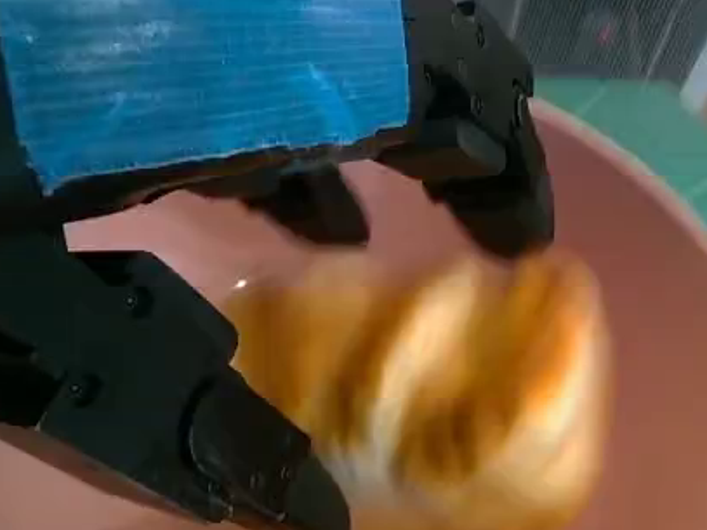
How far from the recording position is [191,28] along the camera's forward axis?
0.063m

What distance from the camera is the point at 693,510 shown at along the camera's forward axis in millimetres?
153

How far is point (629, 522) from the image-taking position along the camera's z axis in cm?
16.6

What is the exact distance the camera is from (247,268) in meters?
0.242

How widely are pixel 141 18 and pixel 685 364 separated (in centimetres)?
16.9

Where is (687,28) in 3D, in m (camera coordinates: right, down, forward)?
(0.625, -0.444, 1.207)

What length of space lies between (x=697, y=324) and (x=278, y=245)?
5.48 inches

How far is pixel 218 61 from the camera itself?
0.065 meters

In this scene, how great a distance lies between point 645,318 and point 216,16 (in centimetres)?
16.9

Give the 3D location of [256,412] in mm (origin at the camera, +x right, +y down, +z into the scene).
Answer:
(-13, 20, 95)

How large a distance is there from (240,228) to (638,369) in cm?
13.7

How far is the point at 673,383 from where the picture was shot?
0.593 ft

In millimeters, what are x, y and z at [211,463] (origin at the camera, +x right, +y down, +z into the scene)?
(-18, 25, 89)

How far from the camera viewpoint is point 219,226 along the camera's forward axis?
23.6cm

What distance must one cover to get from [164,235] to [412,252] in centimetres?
8.6

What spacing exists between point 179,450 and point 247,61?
4.9 centimetres

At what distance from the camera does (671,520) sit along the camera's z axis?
6.14 inches

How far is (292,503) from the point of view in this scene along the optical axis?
0.101 m
